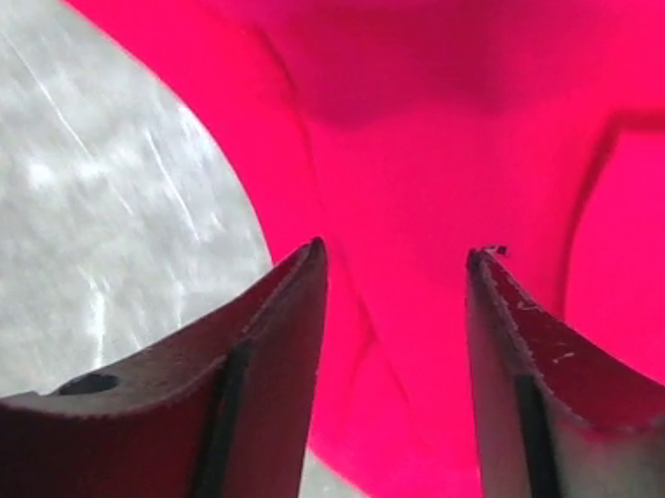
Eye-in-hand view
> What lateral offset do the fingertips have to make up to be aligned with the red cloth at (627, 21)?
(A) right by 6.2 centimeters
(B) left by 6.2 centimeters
(A) right by 6.2 centimeters
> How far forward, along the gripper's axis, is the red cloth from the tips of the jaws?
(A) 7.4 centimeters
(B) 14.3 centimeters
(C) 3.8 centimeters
(A) 7.4 centimeters
